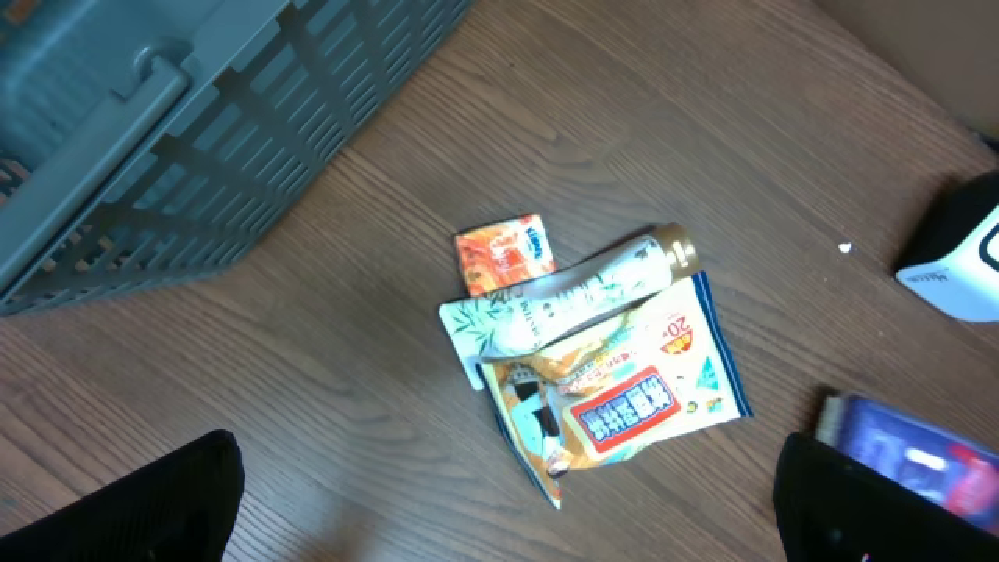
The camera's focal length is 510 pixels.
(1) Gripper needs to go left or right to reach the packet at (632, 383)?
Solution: Right
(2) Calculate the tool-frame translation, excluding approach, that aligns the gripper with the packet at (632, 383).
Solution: Right 10.8 cm, down 18.6 cm
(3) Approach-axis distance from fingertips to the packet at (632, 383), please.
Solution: 26.8 cm
